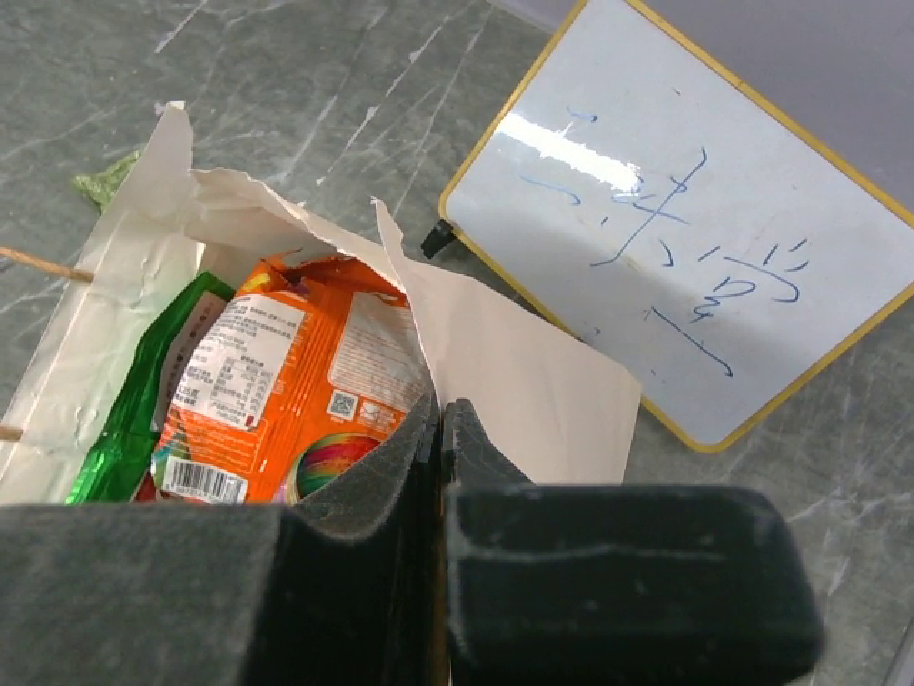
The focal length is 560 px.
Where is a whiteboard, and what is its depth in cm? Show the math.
Location: (667, 222)
Edges: (508, 101), (833, 356)
Apparent size = √((833 − 508)² + (356 − 101)²) = 413 px
Actual size ≈ 29.7 cm
Depth = focal length × actual size / apparent size = 560 × 29.7 / 413 = 40.3 cm
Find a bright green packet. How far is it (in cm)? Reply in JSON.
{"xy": [116, 465], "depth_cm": 25.4}
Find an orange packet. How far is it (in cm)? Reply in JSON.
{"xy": [306, 372], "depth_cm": 25.5}
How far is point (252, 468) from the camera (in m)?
0.241
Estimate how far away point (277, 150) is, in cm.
52.5
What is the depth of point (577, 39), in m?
0.400
